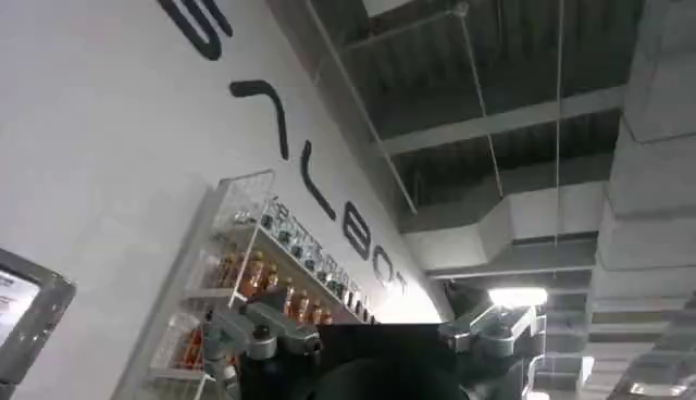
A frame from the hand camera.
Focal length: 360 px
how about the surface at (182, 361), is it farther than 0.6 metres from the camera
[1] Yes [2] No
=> [1]
